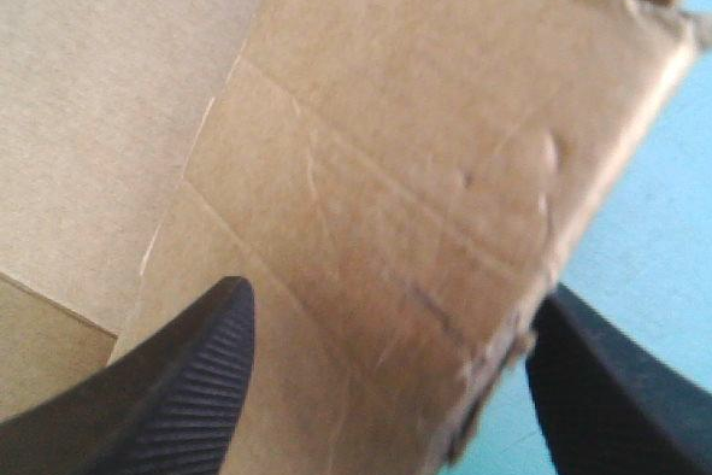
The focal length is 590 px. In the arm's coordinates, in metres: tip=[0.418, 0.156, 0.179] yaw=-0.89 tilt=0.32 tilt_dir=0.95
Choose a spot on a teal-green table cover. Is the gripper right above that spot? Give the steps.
Teal-green table cover: at (711, 206)
Where the gripper would land: (390, 321)
Offset right in the image ≈ 0.104 m
Offset up in the image ≈ 0.015 m
Image right, in the arm's axes = (cos(yaw), sin(yaw)) = (cos(-0.89), sin(-0.89)) = (0.629, -0.777)
Image up, in the arm's axes = (-sin(yaw), cos(yaw)) = (0.777, 0.629)
Move = offset right × image right + offset up × image up = 0.104 × (0.629, -0.777) + 0.015 × (0.777, 0.629) = (0.077, -0.071) m
Goal = tip + move = (0.418, 0.156) + (0.077, -0.071) = (0.495, 0.085) m
Distance to move = √(0.077² + (-0.071)²) = 0.105 m
Lined up (within 0.02 m)? 0.105 ≥ 0.02, so no
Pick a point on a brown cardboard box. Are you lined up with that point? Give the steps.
Brown cardboard box: at (422, 145)
Where the gripper would land: (390, 321)
Offset right in the image ≈ 0.005 m
Offset up in the image ≈ 0.037 m
Image right, in the arm's axes = (cos(yaw), sin(yaw)) = (cos(-0.89), sin(-0.89)) = (0.629, -0.777)
Image up, in the arm's axes = (-sin(yaw), cos(yaw)) = (0.777, 0.629)
Move = offset right × image right + offset up × image up = 0.005 × (0.629, -0.777) + 0.037 × (0.777, 0.629) = (0.032, 0.019) m
Goal = tip + move = (0.418, 0.156) + (0.032, 0.019) = (0.450, 0.175) m
Distance to move = √(0.032² + 0.019²) = 0.037 m
Lined up (within 0.02 m)? 0.037 ≥ 0.02, so no
